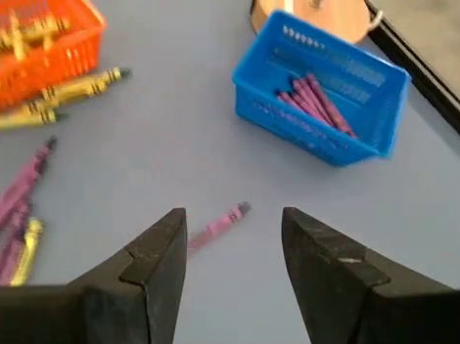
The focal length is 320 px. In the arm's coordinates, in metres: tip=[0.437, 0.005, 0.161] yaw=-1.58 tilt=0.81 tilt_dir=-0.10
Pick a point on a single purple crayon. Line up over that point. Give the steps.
Single purple crayon: at (216, 231)
Going straight down, the gripper lands at: (197, 283)
Error right in the image ≈ 0.016 m
Error up in the image ≈ 0.043 m
Image right, in the arm's axes = (cos(yaw), sin(yaw)) = (cos(-1.58), sin(-1.58)) = (-0.009, -1.000)
Image up, in the arm's axes = (-sin(yaw), cos(yaw)) = (1.000, -0.009)
Move = error right * image right + error up * image up = 0.016 * (-0.009, -1.000) + 0.043 * (1.000, -0.009) = (0.043, -0.016) m
Target = tip + move = (0.437, 0.005) + (0.043, -0.016) = (0.480, -0.011) m
Length of the move = sqrt(0.043^2 + (-0.016)^2) = 0.046 m
Lined up before the move (within 0.02 m)? 0.046 >= 0.02, so no
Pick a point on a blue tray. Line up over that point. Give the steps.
Blue tray: at (319, 87)
Going straight down, the gripper lands at: (197, 283)
Error right in the image ≈ 0.128 m
Error up in the image ≈ 0.204 m
Image right, in the arm's axes = (cos(yaw), sin(yaw)) = (cos(-1.58), sin(-1.58)) = (-0.009, -1.000)
Image up, in the arm's axes = (-sin(yaw), cos(yaw)) = (1.000, -0.009)
Move = error right * image right + error up * image up = 0.128 * (-0.009, -1.000) + 0.204 * (1.000, -0.009) = (0.203, -0.130) m
Target = tip + move = (0.437, 0.005) + (0.203, -0.130) = (0.640, -0.125) m
Length of the move = sqrt(0.203^2 + (-0.130)^2) = 0.241 m
Lined up before the move (within 0.02 m)? 0.241 >= 0.02, so no
